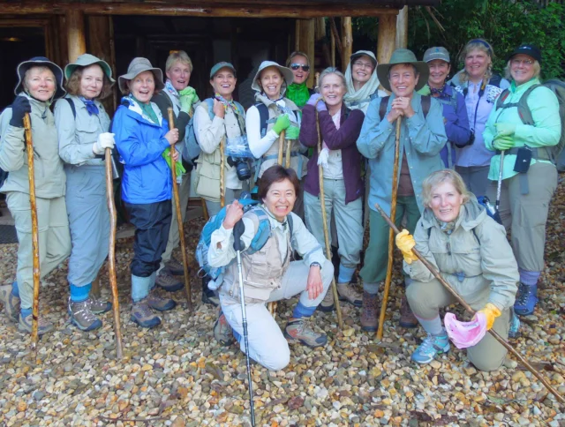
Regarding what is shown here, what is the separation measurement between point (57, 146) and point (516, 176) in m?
3.72

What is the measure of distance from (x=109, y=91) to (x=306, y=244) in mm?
2141

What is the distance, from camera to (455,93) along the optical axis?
4.28m

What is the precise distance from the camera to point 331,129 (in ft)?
13.3

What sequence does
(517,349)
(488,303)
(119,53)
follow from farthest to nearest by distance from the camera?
1. (119,53)
2. (517,349)
3. (488,303)

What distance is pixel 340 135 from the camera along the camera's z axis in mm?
4027

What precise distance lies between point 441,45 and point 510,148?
194 inches

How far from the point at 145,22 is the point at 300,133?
5.26 metres

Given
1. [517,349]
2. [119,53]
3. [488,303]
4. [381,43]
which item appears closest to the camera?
[488,303]

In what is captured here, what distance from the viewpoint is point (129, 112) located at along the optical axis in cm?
404

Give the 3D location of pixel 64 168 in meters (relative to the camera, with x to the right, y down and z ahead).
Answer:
(-1.81, -0.37, 4.15)

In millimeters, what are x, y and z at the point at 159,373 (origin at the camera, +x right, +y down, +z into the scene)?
(-905, 1178, 3664)

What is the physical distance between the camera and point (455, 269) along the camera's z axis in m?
3.53

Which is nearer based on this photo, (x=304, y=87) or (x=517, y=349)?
(x=517, y=349)

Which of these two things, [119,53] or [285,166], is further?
[119,53]

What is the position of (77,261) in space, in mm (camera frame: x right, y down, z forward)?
(-1737, 407, 4219)

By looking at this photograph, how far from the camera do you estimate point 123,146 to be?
3973 millimetres

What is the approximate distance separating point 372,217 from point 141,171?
193 cm

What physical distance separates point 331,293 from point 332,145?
1.35 meters

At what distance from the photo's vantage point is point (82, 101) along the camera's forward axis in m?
4.05

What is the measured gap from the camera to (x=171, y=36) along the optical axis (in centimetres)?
852

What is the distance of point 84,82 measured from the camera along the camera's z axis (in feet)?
13.1

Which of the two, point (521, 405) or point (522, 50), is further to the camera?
point (522, 50)
